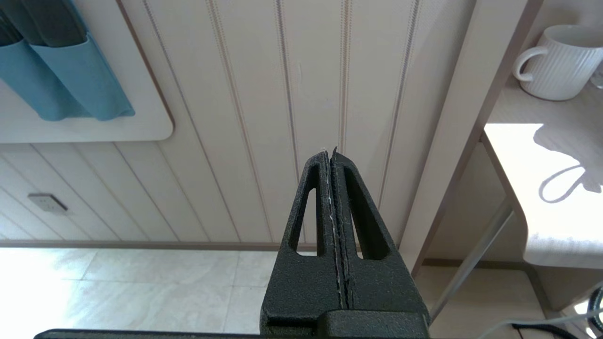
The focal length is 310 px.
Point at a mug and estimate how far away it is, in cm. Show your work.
Location: (560, 61)
Edges: (540, 37), (586, 82)
Size in the image = sqrt((586 - 540)^2 + (82 - 37)^2) = 64 px
Actual size: about 10.6 cm
Distance from the camera = focal length * actual size / size in the image = 310 * 10.6 / 64 = 51.3 cm
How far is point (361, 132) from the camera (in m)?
0.76
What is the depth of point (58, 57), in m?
0.58
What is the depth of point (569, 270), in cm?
91.4
